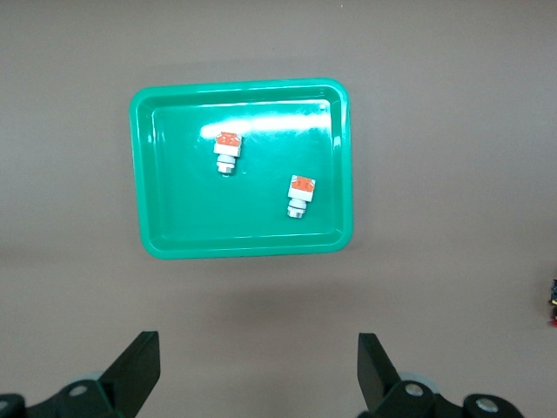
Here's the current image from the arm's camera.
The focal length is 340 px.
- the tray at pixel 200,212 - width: 33 centimeters.
